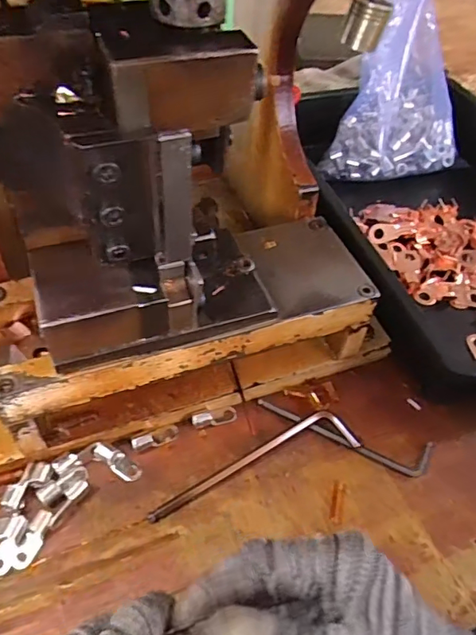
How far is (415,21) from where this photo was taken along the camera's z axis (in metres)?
0.482

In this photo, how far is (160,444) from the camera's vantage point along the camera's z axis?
34.8cm

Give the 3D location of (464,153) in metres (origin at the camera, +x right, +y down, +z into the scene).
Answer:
(0.261, -0.189, 0.589)

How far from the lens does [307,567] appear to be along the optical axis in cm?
21.9

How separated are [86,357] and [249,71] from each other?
0.169 metres

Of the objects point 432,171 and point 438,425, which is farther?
point 432,171

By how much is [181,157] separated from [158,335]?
111 millimetres

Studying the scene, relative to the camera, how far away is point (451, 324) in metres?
0.431

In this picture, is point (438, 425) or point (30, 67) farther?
point (438, 425)

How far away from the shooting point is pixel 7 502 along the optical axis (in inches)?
12.10

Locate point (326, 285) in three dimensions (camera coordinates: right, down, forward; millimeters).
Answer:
(58, -21, 338)

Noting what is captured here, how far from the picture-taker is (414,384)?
1.267 ft

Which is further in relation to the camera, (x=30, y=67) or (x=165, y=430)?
(x=165, y=430)

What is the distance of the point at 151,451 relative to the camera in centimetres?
34.4

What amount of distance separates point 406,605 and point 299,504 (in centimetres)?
12.2

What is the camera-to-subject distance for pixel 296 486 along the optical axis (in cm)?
33.6

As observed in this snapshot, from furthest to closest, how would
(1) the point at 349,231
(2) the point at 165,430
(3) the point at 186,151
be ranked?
(1) the point at 349,231
(2) the point at 165,430
(3) the point at 186,151

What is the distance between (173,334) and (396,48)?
391 mm

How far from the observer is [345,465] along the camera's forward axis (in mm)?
346

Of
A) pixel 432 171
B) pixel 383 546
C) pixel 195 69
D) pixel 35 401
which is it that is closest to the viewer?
pixel 195 69

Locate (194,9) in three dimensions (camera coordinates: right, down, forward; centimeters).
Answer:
(-1.5, -11.0, 18.0)

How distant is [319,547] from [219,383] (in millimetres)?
158

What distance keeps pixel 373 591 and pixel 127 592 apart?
0.148 meters
